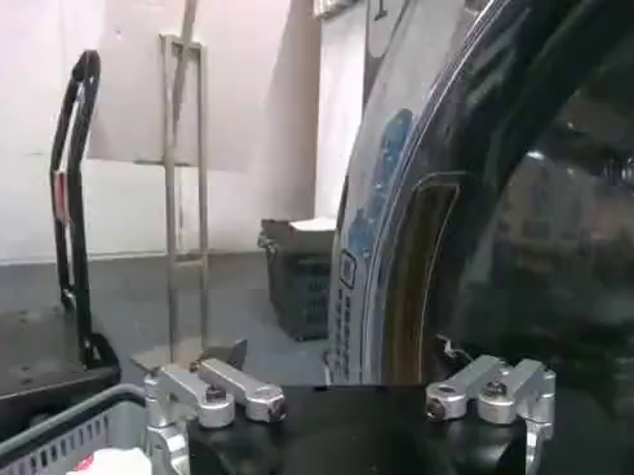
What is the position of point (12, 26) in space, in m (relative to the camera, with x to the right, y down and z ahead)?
(-1.740, -1.204, 2.472)

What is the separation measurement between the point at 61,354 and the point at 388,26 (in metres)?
1.049

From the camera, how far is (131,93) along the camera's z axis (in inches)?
46.50

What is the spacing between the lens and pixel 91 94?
0.848 meters

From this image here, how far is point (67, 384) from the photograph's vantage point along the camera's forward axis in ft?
2.852

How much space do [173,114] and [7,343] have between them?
74.4cm

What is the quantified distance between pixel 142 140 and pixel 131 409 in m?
0.768

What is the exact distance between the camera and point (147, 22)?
3.804 ft

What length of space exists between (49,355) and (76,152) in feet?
1.594

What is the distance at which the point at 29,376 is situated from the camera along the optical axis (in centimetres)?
89.3

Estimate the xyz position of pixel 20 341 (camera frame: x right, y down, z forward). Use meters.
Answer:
(-0.732, 0.256, 1.052)

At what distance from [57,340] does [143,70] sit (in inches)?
29.38

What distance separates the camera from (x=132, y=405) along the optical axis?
76.8 cm

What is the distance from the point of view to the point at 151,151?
49.75 inches

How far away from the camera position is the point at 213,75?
132.5 cm

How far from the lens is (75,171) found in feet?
2.786

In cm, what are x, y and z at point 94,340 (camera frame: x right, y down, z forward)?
(-48.6, 22.5, 93.4)
